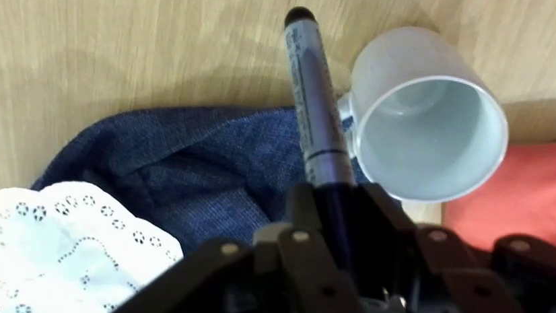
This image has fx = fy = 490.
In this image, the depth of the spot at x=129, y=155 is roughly 42.9cm.
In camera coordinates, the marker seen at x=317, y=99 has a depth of 19.3cm.
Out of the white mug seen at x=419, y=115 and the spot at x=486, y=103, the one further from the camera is the white mug seen at x=419, y=115.
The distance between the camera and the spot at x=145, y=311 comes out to 9.6cm.
